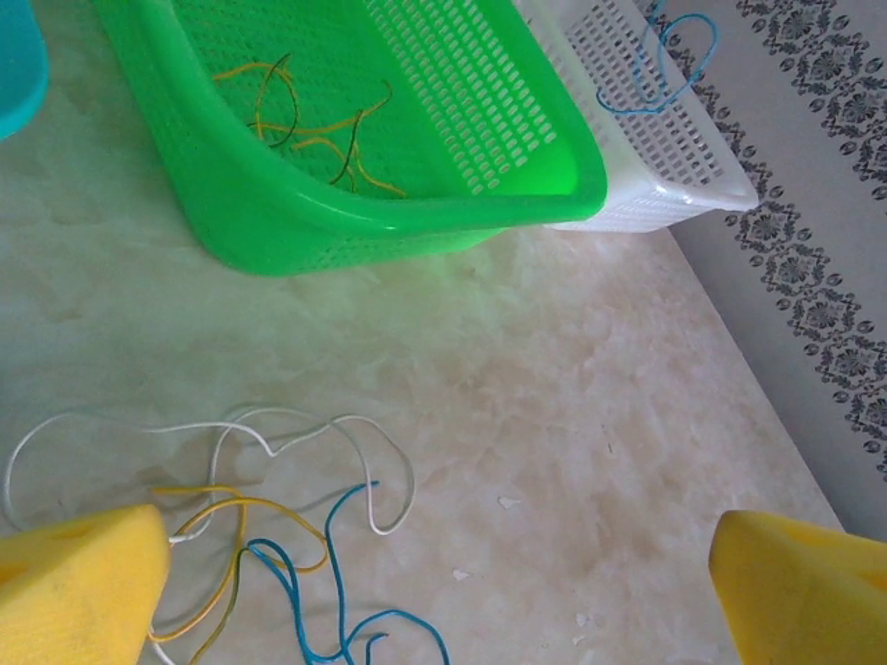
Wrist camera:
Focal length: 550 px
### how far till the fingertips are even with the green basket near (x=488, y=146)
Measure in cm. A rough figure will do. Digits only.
33

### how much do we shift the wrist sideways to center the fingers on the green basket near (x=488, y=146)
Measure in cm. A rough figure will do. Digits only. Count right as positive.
3

